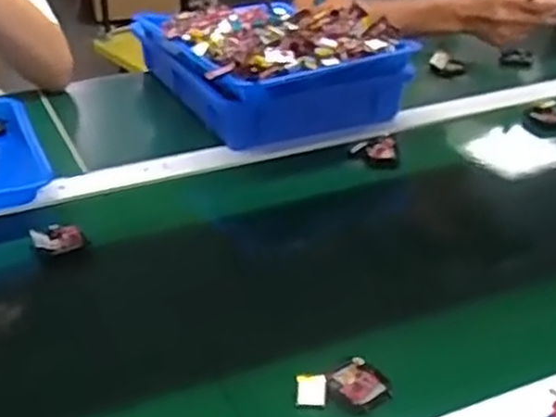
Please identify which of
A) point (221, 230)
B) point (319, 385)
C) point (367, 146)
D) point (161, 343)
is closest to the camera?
point (319, 385)

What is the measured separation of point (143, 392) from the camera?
3.377ft

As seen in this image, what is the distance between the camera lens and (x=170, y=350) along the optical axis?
1.039 m

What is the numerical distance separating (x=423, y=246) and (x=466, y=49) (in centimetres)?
36.9

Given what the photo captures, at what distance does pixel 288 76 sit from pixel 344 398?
1.221 ft

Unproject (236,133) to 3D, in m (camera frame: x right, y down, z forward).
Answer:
(-0.045, -0.081, 0.808)

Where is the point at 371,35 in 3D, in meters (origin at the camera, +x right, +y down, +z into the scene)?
(0.104, -0.194, 0.846)

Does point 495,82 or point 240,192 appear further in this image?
point 495,82

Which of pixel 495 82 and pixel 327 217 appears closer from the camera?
pixel 327 217

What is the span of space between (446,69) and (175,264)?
1.481 ft

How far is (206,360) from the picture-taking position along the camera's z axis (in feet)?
3.449

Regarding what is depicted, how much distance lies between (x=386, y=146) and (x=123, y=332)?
0.462 meters

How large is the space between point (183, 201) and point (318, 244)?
172 mm

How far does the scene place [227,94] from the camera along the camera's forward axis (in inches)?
31.11

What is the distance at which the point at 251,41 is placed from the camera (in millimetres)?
800

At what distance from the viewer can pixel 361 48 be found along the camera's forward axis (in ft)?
2.633

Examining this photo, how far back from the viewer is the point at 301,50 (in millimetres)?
782

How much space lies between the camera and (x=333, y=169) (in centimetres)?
82.5

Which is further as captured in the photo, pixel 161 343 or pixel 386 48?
pixel 161 343

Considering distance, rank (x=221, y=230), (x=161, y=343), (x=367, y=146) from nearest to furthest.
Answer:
(x=367, y=146) < (x=221, y=230) < (x=161, y=343)

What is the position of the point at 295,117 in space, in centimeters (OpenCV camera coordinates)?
(1.8, -10.0, 81.9)

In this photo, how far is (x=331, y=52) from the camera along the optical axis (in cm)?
79.7

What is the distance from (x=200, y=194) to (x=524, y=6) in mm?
499
